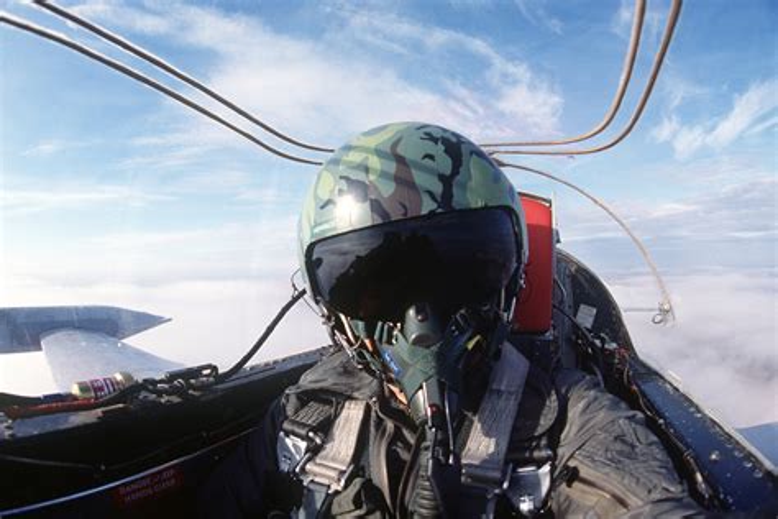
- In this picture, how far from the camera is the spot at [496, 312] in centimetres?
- Around 70.9cm
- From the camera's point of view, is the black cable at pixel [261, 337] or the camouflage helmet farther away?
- The black cable
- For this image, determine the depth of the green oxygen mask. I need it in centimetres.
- Around 66.5cm
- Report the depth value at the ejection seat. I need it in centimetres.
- Around 91.4cm
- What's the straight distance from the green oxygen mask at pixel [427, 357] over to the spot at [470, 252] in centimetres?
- Around 12.9cm
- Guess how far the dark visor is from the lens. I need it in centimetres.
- Around 69.1cm
